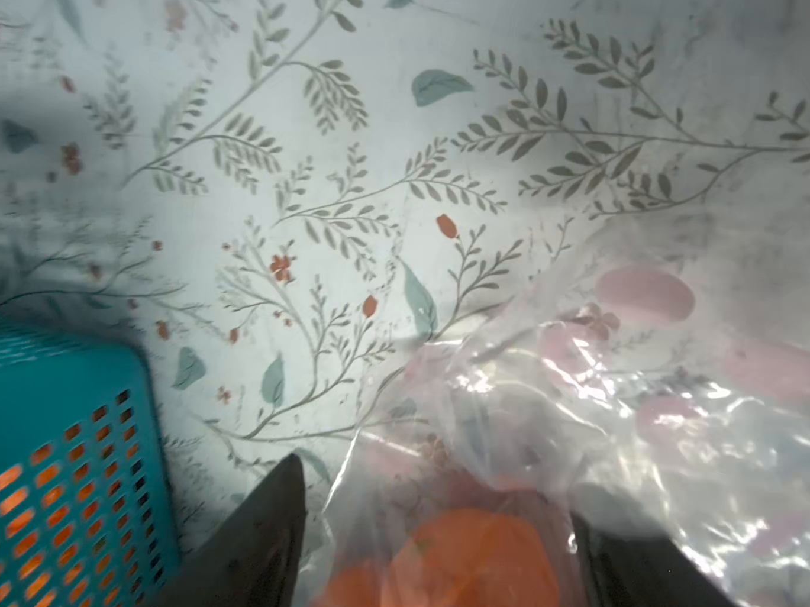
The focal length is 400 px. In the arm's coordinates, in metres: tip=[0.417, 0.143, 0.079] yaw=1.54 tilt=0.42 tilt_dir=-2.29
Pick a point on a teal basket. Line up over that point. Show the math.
Teal basket: pixel (32, 516)
Going straight down, the gripper lands at: (501, 354)
Offset right in the picture ≈ -0.193 m
Offset up in the picture ≈ -0.075 m
Picture right, in the arm's axes = (cos(yaw), sin(yaw)) = (cos(1.54), sin(1.54)) = (0.031, 1.000)
Picture up, in the arm's axes = (-sin(yaw), cos(yaw)) = (-1.000, 0.031)
Move = offset right × picture right + offset up × picture up = -0.193 × (0.031, 1.000) + (-0.075) × (-1.000, 0.031) = (0.069, -0.195) m
Goal = tip + move = (0.417, 0.143) + (0.069, -0.195) = (0.486, -0.052) m
Distance to move = √(0.069² + (-0.195)²) = 0.207 m
Already lined up (within 0.02 m)? 0.207 ≥ 0.02, so no
